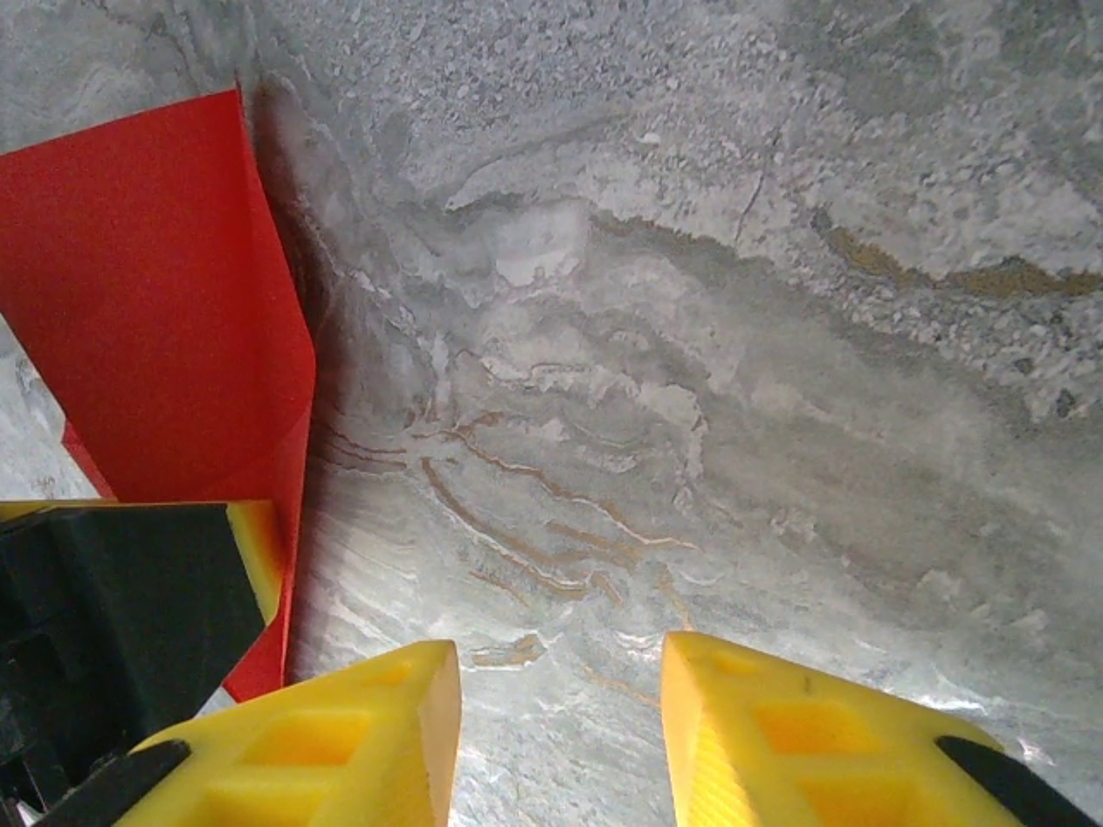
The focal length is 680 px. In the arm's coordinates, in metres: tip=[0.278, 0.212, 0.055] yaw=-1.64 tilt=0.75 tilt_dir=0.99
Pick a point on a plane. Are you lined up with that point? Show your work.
Plane: at (164, 293)
Where the gripper would land, going straight down: (696, 585)
Offset right in the image ≈ -0.152 m
Offset up in the image ≈ 0.063 m
Image right, in the arm's axes = (cos(yaw), sin(yaw)) = (cos(-1.64), sin(-1.64)) = (-0.069, -0.998)
Image up, in the arm's axes = (-sin(yaw), cos(yaw)) = (0.998, -0.069)
Move = offset right * image right + offset up * image up = -0.152 * (-0.069, -0.998) + 0.063 * (0.998, -0.069) = (0.073, 0.147) m
Target = tip + move = (0.278, 0.212) + (0.073, 0.147) = (0.351, 0.359) m
Length of the move = sqrt(0.073^2 + 0.147^2) = 0.164 m
Lined up (within 0.02 m)? 0.164 >= 0.02, so no
